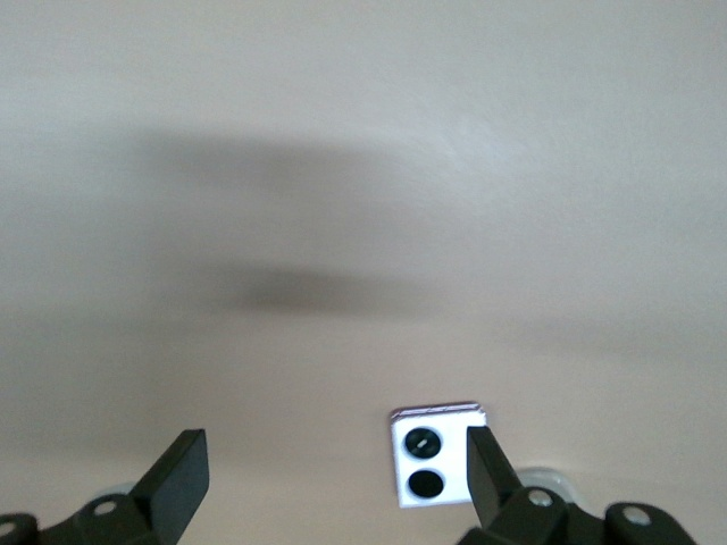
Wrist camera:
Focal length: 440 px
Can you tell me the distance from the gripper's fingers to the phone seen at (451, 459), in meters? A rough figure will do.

Something like 0.23 m.

